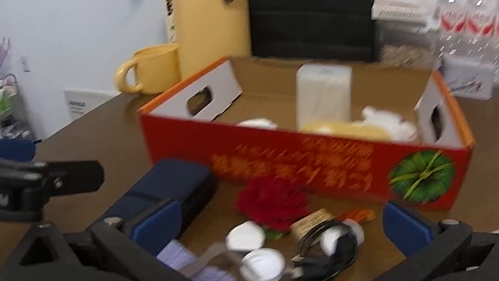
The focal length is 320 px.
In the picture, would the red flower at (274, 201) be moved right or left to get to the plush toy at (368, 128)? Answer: Right.
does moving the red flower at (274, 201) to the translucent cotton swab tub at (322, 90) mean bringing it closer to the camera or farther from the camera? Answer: Farther.
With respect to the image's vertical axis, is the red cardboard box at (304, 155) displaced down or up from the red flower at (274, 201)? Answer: Up.
